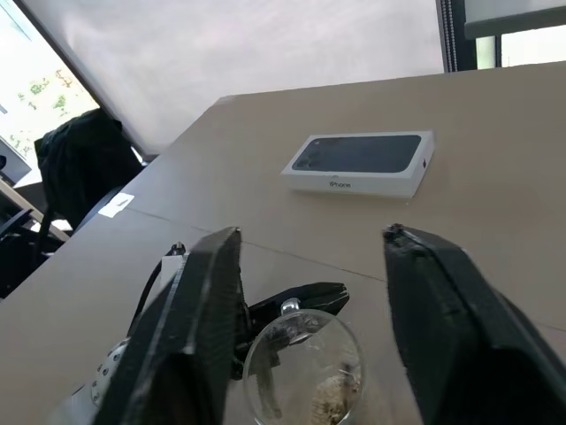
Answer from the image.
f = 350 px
sensor-to-spot at (170, 209) distance (inches):
24.8
white phone box pixel:
(361, 164)
the spot at (462, 298) z-depth (inches):
2.5
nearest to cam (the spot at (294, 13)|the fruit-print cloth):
not in view
